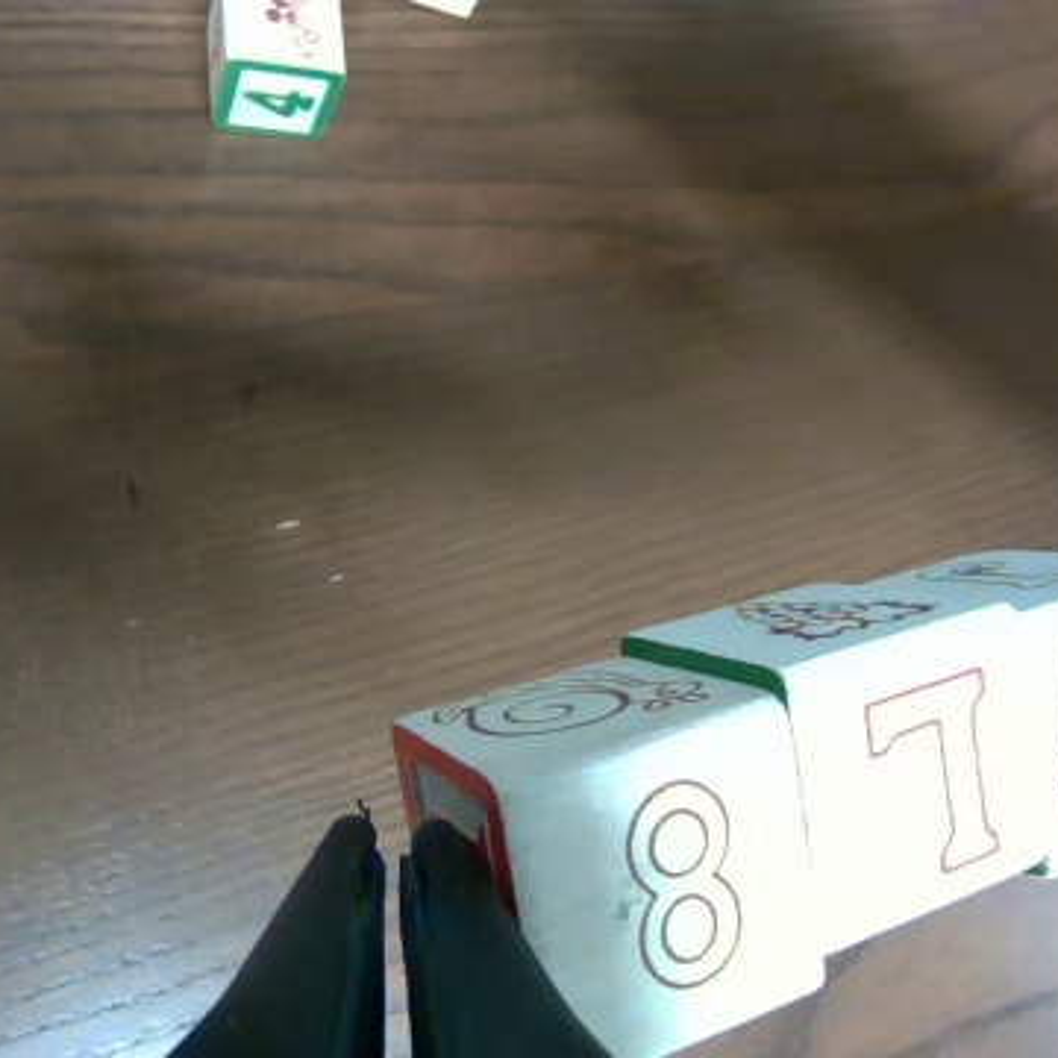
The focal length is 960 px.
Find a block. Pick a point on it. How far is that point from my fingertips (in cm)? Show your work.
Where the fingertips would meet: at (390, 870), depth: about 9.5 cm
Block: at (280, 72), depth: about 23.4 cm
Ahead = object depth - fingertip depth = 23.4 - 9.5 = 13.9 cm
Right of the fingertips: about -2.8 cm
Down from the fingertips: about -14.7 cm
Total distance = sqrt(ahead^2 + right^2 + down^2) = sqrt(13.9^2 + (-2.8)^2 + (-14.7)^2) = 20.4 cm
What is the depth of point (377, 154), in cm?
26.9
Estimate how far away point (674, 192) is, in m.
0.300
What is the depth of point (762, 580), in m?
0.281
